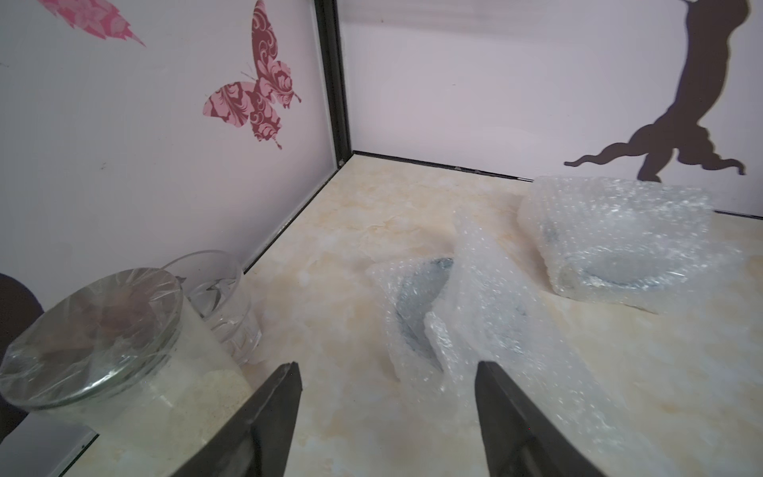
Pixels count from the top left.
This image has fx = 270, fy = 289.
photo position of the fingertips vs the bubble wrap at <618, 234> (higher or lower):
lower
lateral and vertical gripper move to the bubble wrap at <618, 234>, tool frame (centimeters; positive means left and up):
[-24.0, -3.6]
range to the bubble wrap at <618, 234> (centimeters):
27.1
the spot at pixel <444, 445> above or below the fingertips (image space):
below
